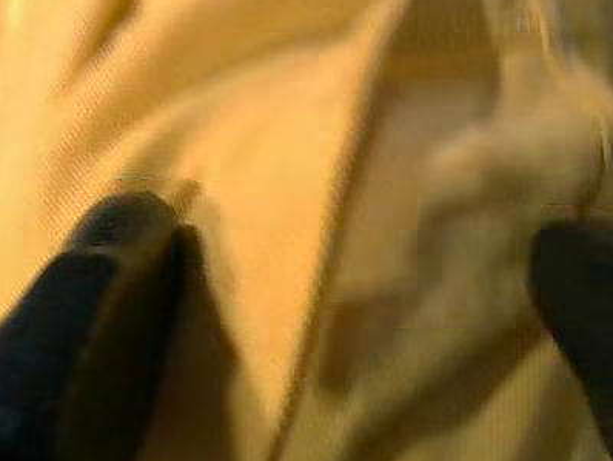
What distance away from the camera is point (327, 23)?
0.12m

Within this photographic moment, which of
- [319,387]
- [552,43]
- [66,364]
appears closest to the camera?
[66,364]

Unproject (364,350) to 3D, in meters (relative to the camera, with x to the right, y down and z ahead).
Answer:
(0.008, 0.017, 0.087)

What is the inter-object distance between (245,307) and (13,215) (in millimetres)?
50

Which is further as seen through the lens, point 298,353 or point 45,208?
point 45,208

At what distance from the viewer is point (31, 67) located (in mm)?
130

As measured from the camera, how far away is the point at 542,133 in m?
0.11

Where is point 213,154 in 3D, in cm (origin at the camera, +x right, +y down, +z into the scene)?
(-1.5, -1.3, 10.4)

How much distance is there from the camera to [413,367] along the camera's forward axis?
0.09 metres

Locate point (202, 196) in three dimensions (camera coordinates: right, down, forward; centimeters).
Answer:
(-1.6, -0.5, 10.0)

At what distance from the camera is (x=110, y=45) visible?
12.2 cm

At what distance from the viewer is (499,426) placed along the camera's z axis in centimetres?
9.4

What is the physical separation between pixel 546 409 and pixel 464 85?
0.06 meters

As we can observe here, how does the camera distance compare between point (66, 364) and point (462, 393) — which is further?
point (462, 393)

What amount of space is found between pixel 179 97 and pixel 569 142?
6.9 cm

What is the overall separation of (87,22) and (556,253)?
0.327 feet

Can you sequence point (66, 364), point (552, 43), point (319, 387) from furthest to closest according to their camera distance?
point (552, 43), point (319, 387), point (66, 364)

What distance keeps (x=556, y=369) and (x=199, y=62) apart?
81mm

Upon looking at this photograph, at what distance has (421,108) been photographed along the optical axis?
10.2cm

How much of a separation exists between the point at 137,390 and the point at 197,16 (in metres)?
0.07

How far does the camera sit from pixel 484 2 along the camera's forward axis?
116 millimetres

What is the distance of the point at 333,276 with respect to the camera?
87 millimetres
